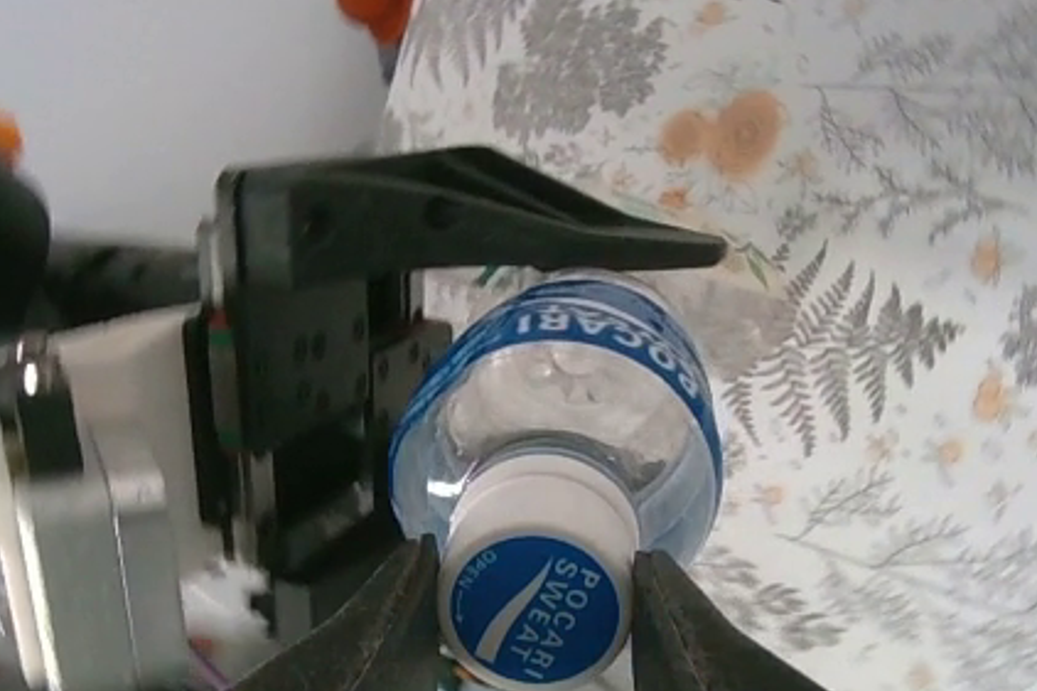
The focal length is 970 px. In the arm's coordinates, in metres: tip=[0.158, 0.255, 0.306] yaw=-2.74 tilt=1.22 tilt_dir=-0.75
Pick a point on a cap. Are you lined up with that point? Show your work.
Cap: at (534, 618)
Going straight down, the gripper lands at: (539, 563)
Offset right in the picture ≈ 0.028 m
Offset up in the picture ≈ -0.008 m
Picture right, in the arm's axes = (cos(yaw), sin(yaw)) = (cos(-2.74), sin(-2.74)) = (-0.920, -0.391)
Picture up, in the arm's axes = (-sin(yaw), cos(yaw)) = (0.391, -0.920)
Move = offset right * picture right + offset up * picture up = 0.028 * (-0.920, -0.391) + (-0.008) * (0.391, -0.920) = (-0.029, -0.004) m
New position = tip + move = (0.158, 0.255) + (-0.029, -0.004) = (0.129, 0.251) m
Distance to move = sqrt((-0.029)^2 + (-0.004)^2) = 0.029 m
Lined up (within 0.02 m)? 0.029 >= 0.02, so no
